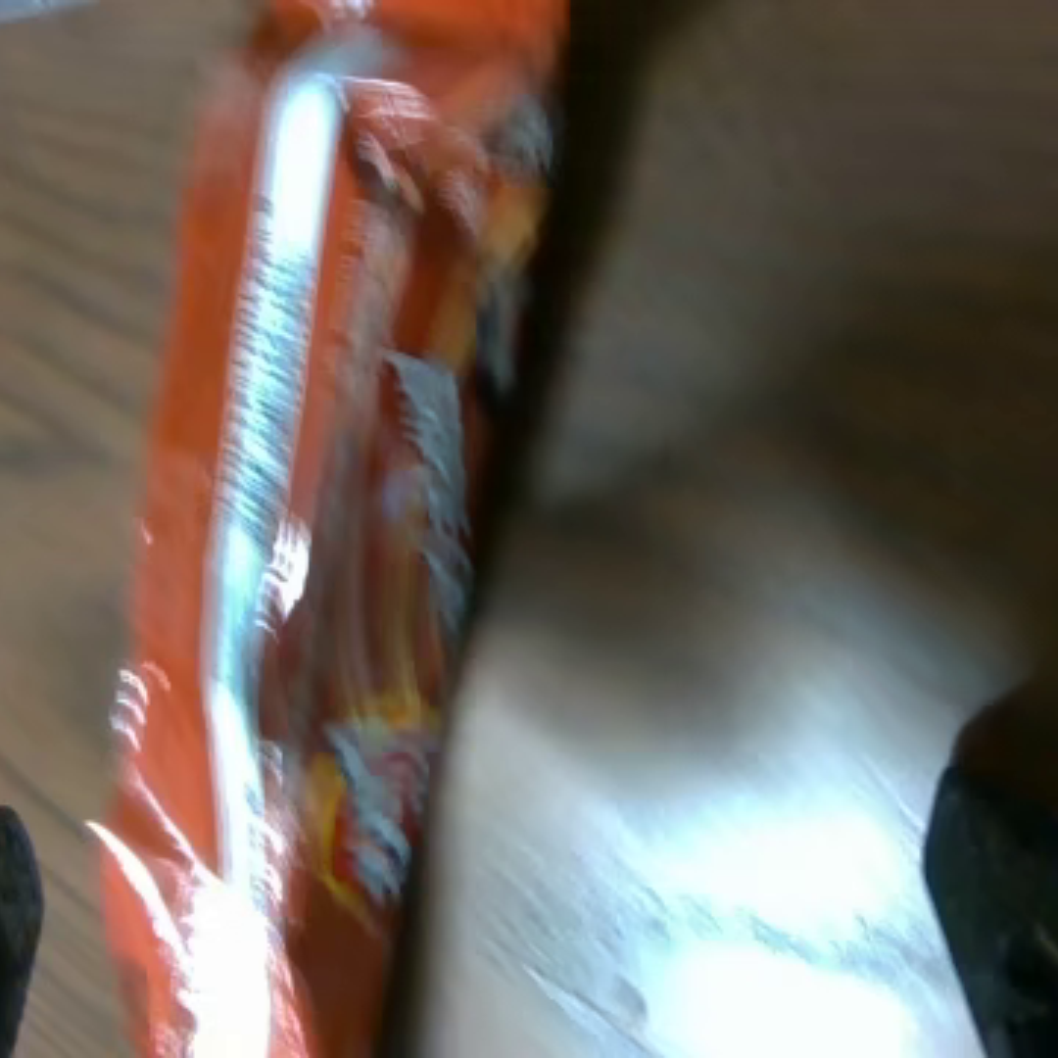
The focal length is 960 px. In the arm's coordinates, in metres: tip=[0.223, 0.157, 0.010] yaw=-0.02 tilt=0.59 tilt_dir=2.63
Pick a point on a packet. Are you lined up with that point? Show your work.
Packet: at (374, 148)
Where the gripper would land: (573, 783)
Offset right in the image ≈ -0.012 m
Offset up in the image ≈ 0.071 m
Image right, in the arm's axes = (cos(yaw), sin(yaw)) = (cos(-0.02), sin(-0.02)) = (1.000, -0.020)
Image up, in the arm's axes = (-sin(yaw), cos(yaw)) = (0.020, 1.000)
Move = offset right × image right + offset up × image up = -0.012 × (1.000, -0.020) + 0.071 × (0.020, 1.000) = (-0.011, 0.071) m
Target = tip + move = (0.223, 0.157) + (-0.011, 0.071) = (0.212, 0.228) m
Distance to move = √((-0.011)² + 0.071²) = 0.072 m
Lined up (within 0.02 m)? 0.072 ≥ 0.02, so no
